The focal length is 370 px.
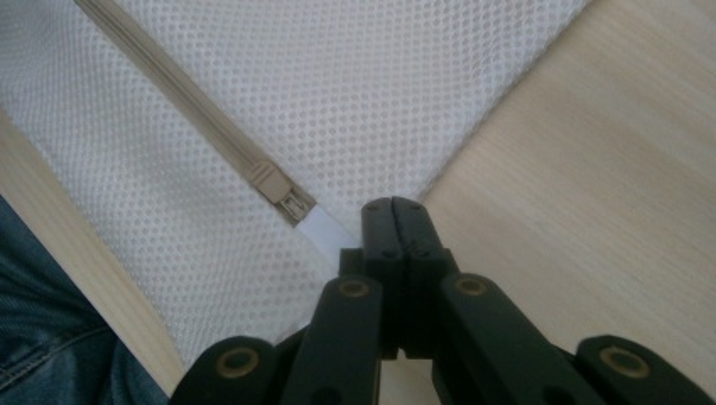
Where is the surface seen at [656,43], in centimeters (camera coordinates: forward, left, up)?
(13.7, -11.2, 6.0)

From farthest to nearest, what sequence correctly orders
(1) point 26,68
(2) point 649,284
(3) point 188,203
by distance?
(1) point 26,68
(3) point 188,203
(2) point 649,284

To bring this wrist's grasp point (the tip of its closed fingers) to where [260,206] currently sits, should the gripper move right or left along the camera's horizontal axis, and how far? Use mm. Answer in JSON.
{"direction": "left", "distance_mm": 47}

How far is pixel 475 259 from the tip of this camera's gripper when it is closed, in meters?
0.045

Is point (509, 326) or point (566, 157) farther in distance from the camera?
point (566, 157)

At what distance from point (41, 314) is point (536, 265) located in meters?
0.280

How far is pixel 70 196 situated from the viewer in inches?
6.49

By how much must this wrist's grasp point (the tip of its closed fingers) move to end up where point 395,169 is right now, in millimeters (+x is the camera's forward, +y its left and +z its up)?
(28, -6, 19)

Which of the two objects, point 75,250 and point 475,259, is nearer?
point 475,259

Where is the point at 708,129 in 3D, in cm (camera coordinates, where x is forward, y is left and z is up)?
(13.0, -12.5, 2.6)

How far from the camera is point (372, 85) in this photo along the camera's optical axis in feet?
0.484

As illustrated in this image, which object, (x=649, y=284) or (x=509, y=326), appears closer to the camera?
(x=509, y=326)

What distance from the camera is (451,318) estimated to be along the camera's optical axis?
60mm

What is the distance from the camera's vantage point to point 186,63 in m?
0.161

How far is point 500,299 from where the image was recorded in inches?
2.43

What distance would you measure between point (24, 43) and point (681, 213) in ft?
0.967

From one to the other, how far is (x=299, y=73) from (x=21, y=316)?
0.228 metres

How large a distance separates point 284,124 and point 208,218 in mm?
49

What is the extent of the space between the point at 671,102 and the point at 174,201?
0.195 meters

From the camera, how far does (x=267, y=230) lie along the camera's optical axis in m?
0.143

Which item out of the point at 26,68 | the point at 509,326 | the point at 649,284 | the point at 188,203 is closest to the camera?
the point at 509,326

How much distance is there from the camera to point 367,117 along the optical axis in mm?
145

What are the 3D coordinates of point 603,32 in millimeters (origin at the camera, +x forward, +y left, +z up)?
(140, -95, 65)

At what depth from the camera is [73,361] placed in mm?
214

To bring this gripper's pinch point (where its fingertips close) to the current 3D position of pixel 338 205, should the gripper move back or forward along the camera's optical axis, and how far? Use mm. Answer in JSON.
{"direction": "forward", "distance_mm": 30}

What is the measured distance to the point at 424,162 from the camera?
0.139m

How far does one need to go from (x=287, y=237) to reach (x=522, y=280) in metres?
0.088
